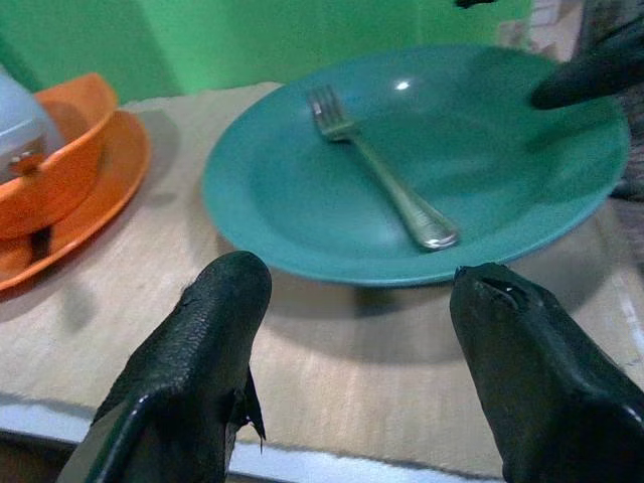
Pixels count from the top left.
1. Depth check: is the spot at pixel column 567, row 321 in front of the spot at pixel column 154, row 211 from the camera's point of view?
(A) No (B) Yes
(B)
2. Check which of the spot at pixel column 221, row 40 and the spot at pixel column 594, row 245 is farther from the camera.
(A) the spot at pixel column 221, row 40 (B) the spot at pixel column 594, row 245
(A)
3. Tell me the distance from the viewpoint to the spot at pixel column 281, row 256.
(A) 11.4cm (B) 6.7cm (C) 19.1cm
(C)
